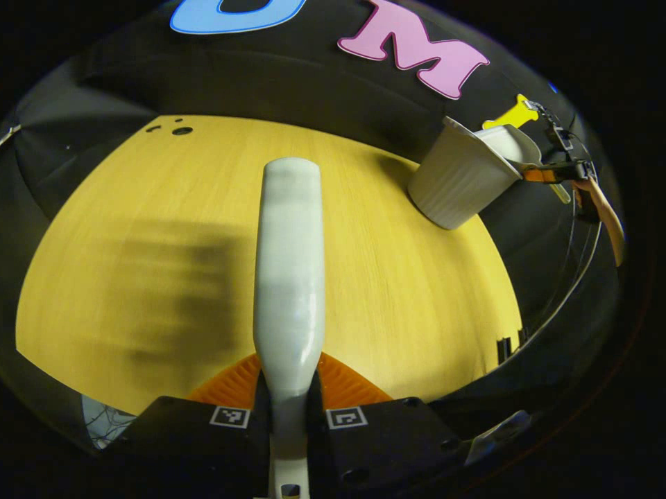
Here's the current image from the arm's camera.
Does the gap between the lens and pixel column 413, row 118 exceed 0.4 m? (yes/no)
yes
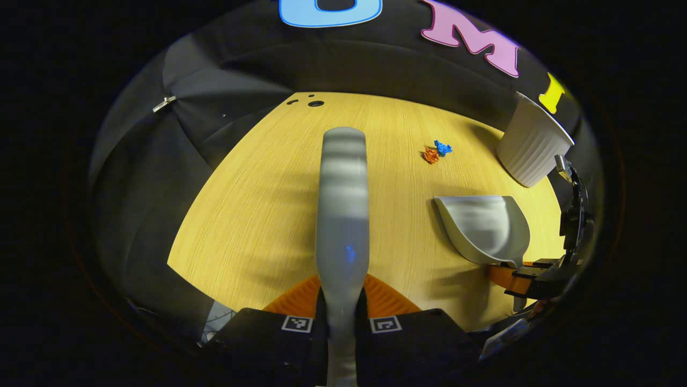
Does the gap between the lens and pixel column 288, row 110 exceed 0.3 m? (yes/no)
yes
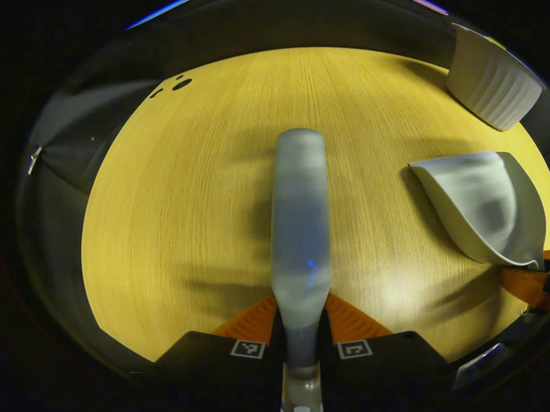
Does the gap between the lens and pixel column 363, row 283 exceed 0.073 m? (yes/no)
yes
